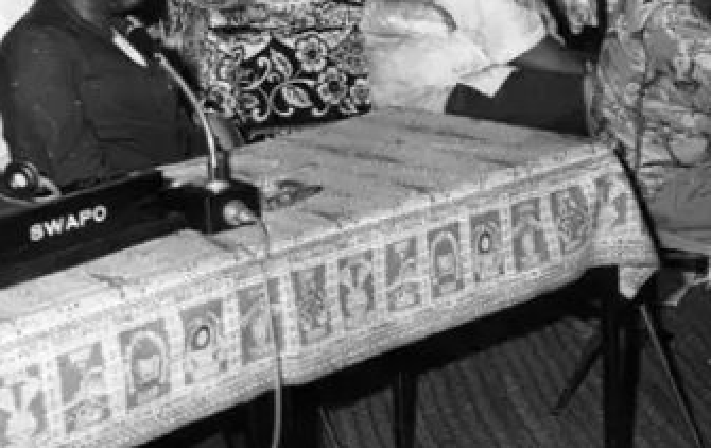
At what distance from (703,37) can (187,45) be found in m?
1.73

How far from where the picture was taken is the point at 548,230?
330 centimetres

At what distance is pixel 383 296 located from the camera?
307cm

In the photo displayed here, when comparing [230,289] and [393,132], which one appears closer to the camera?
[230,289]

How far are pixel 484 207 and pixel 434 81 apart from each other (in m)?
1.18

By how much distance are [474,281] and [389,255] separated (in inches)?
7.6

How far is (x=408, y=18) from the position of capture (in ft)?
14.4

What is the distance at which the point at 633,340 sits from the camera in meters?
3.99

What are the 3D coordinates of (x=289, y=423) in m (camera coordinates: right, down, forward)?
(-0.09, 0.29, 3.00)

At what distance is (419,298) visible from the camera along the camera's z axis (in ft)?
10.3

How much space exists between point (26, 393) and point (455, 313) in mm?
805

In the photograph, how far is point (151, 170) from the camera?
2951 mm

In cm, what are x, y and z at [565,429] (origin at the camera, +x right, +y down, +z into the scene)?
(43, 42, 421)

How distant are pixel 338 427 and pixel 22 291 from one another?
5.46ft

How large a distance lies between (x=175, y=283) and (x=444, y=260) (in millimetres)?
531

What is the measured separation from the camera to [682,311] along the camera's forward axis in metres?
4.86

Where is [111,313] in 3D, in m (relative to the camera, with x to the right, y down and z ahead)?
(-0.32, 0.12, 2.71)

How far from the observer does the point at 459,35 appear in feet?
14.2

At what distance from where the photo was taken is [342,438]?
423 centimetres

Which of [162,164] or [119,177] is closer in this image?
[119,177]
